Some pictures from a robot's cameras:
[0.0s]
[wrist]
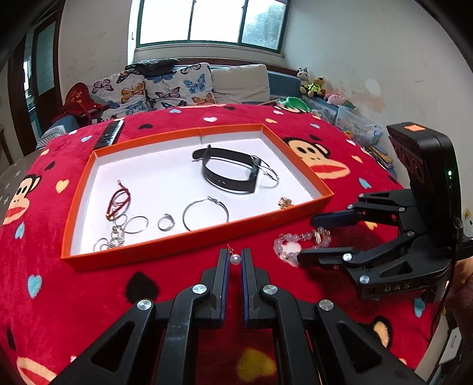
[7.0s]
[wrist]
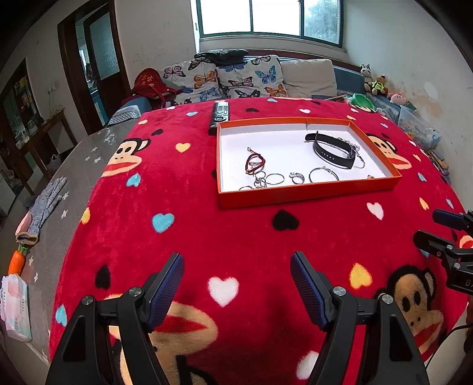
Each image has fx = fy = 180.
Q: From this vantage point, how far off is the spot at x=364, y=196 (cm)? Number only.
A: 22.5
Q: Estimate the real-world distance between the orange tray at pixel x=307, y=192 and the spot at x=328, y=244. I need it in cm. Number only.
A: 6.9
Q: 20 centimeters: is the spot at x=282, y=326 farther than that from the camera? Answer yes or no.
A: no
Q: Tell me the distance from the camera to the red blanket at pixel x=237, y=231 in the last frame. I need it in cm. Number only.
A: 20.6
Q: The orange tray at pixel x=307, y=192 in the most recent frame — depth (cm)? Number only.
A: 21.6
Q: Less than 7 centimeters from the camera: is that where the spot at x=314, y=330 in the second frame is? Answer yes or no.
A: no
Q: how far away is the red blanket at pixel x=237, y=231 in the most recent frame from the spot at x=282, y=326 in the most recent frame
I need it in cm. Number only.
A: 11.4
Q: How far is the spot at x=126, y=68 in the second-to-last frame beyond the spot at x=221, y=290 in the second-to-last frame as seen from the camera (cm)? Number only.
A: 94.7
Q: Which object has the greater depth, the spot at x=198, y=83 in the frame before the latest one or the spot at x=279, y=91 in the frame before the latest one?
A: spot at x=279, y=91 in the frame before the latest one
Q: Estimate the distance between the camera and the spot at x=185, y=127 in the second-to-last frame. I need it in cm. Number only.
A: 33.4
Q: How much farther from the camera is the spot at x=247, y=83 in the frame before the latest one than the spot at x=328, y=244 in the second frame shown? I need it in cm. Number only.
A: 126.2
